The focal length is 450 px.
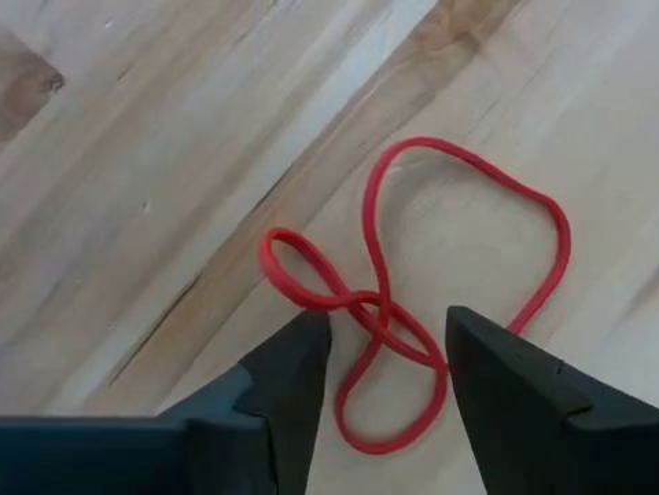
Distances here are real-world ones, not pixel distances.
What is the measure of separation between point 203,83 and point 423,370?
87 millimetres

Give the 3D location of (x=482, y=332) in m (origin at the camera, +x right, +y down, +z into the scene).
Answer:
(0.031, 0.017, 0.088)

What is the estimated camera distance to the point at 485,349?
3.19 inches

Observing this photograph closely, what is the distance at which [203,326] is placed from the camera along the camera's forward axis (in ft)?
0.34

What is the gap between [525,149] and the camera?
0.369 ft

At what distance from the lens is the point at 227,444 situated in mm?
43

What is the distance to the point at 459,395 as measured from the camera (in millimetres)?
95

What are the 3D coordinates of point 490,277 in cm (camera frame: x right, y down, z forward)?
(4.3, 0.8, 11.7)

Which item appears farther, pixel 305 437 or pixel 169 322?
pixel 169 322

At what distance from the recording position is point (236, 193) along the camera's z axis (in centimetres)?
9.9

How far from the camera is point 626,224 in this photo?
0.406 ft

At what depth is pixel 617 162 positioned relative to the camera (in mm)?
119

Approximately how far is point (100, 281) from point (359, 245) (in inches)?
2.25

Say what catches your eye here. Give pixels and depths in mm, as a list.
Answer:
- pale planked wooden worktop (72, 206): 93 mm

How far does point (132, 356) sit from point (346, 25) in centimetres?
8.7

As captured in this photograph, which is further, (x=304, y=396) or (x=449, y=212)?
(x=449, y=212)

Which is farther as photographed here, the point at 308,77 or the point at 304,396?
the point at 308,77
